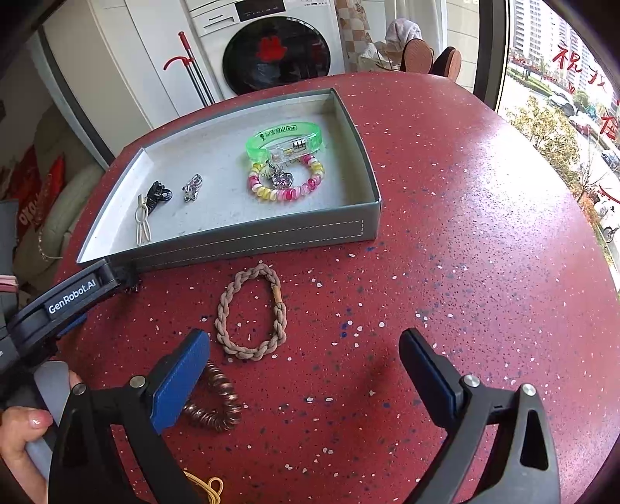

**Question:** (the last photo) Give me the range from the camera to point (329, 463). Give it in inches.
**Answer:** From where the picture was taken, point (329, 463) is about 3.7 in away.

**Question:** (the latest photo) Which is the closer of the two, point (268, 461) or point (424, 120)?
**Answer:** Between point (268, 461) and point (424, 120), the one more in the foreground is point (268, 461).

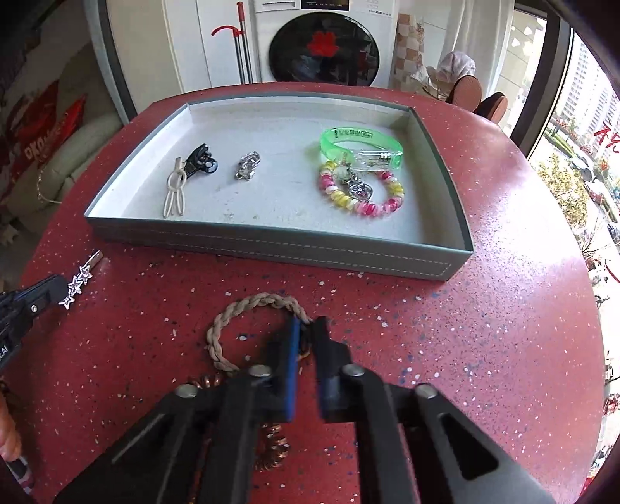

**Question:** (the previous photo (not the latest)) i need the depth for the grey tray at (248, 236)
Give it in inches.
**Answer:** The scene depth at the grey tray at (248, 236) is 5.8 in.

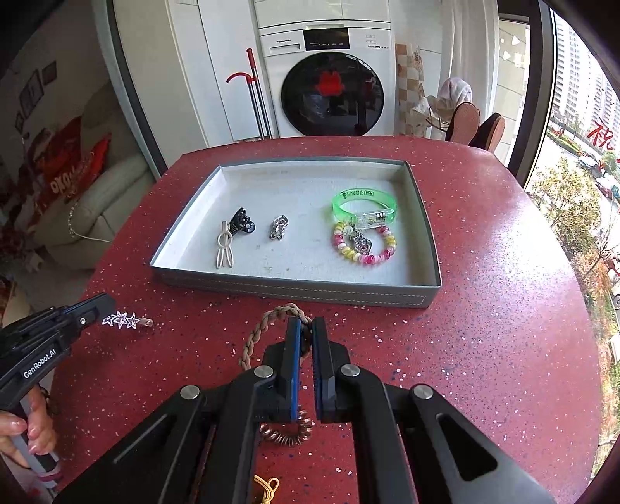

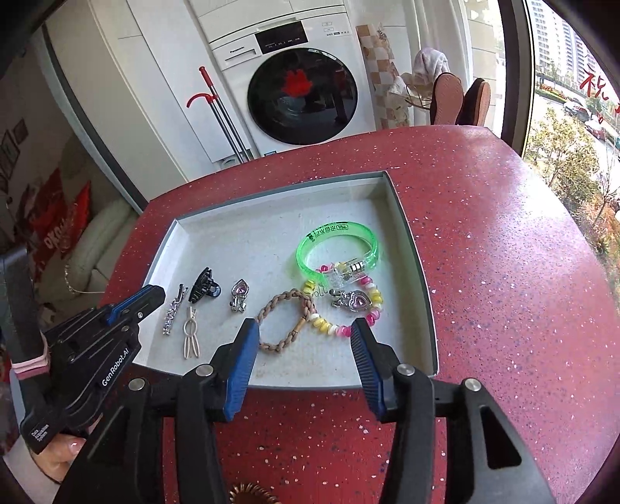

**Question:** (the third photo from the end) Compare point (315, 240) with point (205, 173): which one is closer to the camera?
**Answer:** For point (315, 240) versus point (205, 173), closer to the camera is point (315, 240).

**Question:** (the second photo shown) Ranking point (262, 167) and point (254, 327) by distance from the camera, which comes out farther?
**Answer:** Of point (262, 167) and point (254, 327), the one sitting further away is point (262, 167).

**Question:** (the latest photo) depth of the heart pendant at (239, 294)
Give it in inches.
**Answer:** Along the camera's viewing axis, the heart pendant at (239, 294) is 8.7 in out.

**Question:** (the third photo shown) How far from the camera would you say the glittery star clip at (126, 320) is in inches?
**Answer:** The glittery star clip at (126, 320) lies at roughly 6.9 in from the camera.

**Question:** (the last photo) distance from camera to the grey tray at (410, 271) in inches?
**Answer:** Looking through the camera, the grey tray at (410, 271) is about 7.0 in away.

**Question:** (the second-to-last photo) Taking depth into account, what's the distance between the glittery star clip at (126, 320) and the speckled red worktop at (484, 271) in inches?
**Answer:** distance from the glittery star clip at (126, 320) to the speckled red worktop at (484, 271) is roughly 14.6 in

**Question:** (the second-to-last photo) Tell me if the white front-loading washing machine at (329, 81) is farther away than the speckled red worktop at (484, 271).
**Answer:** Yes.

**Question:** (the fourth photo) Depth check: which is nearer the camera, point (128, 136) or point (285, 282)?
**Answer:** Looking at point (128, 136) and point (285, 282), what sits nearer the lens is point (285, 282).

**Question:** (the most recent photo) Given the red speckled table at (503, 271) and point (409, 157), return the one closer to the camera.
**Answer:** Comparing the red speckled table at (503, 271) and point (409, 157), the smaller distance from the camera belongs to the red speckled table at (503, 271).

